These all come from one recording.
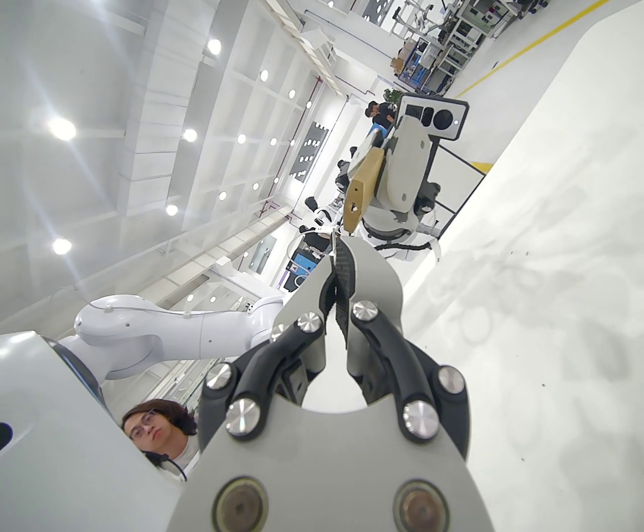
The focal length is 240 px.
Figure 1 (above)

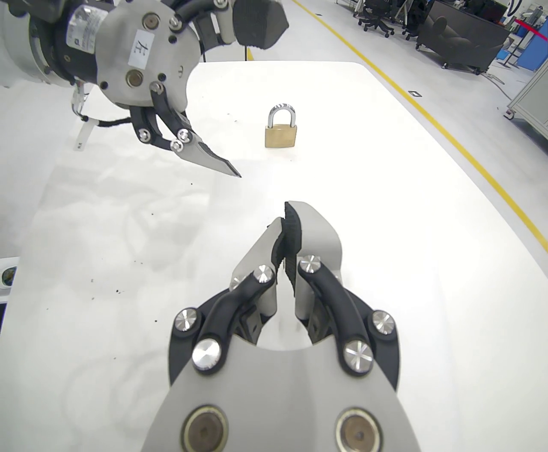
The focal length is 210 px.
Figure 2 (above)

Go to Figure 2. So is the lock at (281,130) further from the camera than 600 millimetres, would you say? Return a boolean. false
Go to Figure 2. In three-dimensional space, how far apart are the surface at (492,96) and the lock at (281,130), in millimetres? 3691 millimetres
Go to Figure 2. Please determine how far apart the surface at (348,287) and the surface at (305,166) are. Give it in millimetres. 169 millimetres
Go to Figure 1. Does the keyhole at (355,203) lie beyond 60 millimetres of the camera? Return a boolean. true
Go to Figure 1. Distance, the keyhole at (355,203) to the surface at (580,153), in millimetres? 303 millimetres
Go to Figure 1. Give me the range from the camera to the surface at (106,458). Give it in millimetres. 241 millimetres
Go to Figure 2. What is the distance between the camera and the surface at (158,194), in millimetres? 241 millimetres
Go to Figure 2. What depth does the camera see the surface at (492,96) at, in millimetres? 2369 millimetres
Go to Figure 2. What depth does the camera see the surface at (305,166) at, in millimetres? 288 millimetres
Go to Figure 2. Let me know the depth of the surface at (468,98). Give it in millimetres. 2206 millimetres
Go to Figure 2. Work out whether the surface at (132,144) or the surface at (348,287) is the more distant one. the surface at (132,144)
